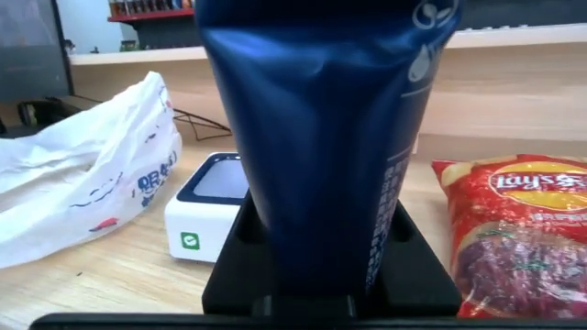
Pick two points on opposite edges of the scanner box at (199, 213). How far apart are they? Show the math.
True size: about 12.3 cm
Edge pixels: (179, 258), (227, 152)
Size in pixels = sqrt((227 - 179)^2 + (258 - 152)^2) = 116 px
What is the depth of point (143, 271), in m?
0.27
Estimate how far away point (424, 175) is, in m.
0.41
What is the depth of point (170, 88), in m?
0.68
